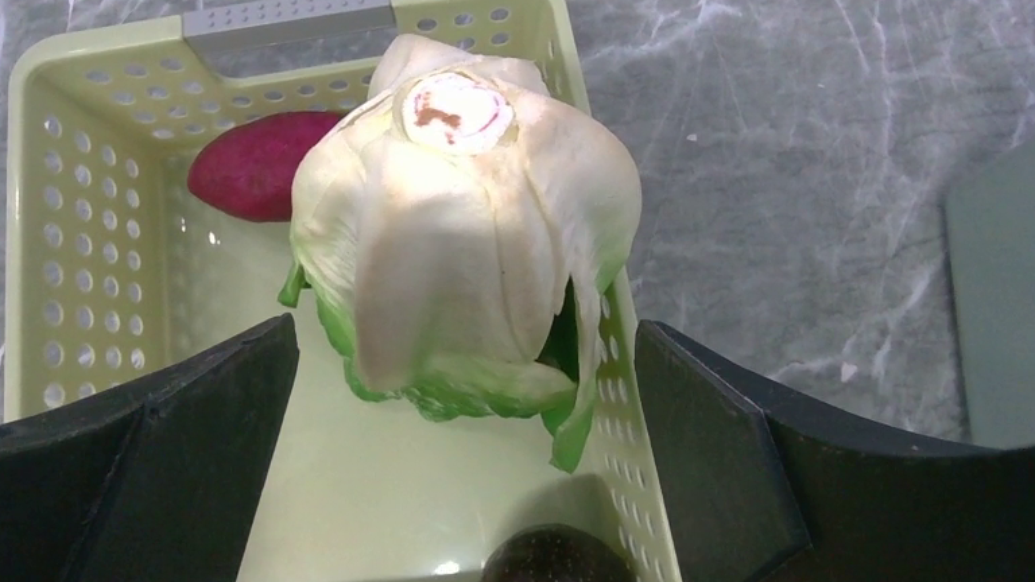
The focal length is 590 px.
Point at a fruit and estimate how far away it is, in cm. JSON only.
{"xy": [245, 165], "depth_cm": 24.6}
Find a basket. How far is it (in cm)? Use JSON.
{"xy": [143, 276], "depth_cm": 26.4}
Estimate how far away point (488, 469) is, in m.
0.261
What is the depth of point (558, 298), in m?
0.139
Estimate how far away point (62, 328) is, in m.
0.212
